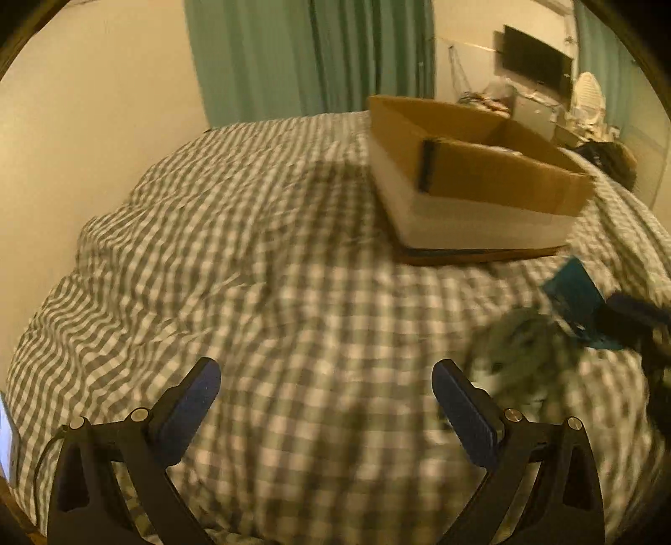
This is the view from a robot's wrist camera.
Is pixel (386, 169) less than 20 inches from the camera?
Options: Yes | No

Yes

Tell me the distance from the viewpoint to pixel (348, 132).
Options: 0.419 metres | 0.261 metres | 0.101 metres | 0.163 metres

0.419 metres

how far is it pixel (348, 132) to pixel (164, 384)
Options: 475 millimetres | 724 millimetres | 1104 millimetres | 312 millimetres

475 millimetres

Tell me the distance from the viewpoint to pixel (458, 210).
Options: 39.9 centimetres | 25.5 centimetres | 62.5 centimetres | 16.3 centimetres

16.3 centimetres

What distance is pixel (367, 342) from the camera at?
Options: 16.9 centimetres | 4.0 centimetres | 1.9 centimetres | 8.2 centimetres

16.9 centimetres

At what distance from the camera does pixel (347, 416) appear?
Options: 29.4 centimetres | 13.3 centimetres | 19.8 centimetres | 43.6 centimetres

13.3 centimetres

